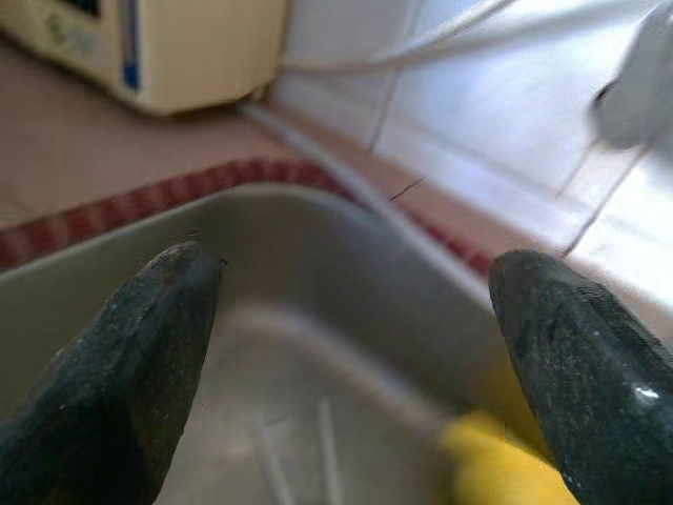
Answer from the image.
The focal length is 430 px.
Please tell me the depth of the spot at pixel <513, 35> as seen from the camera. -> 0.29 meters.
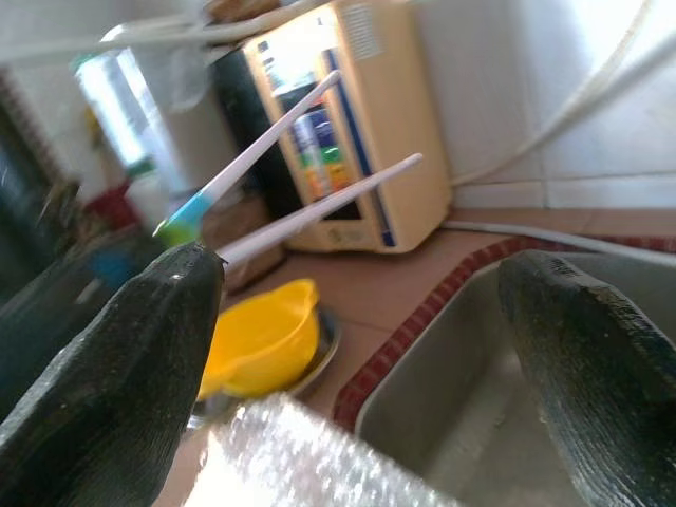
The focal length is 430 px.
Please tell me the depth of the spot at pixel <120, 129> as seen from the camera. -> 0.62 meters.
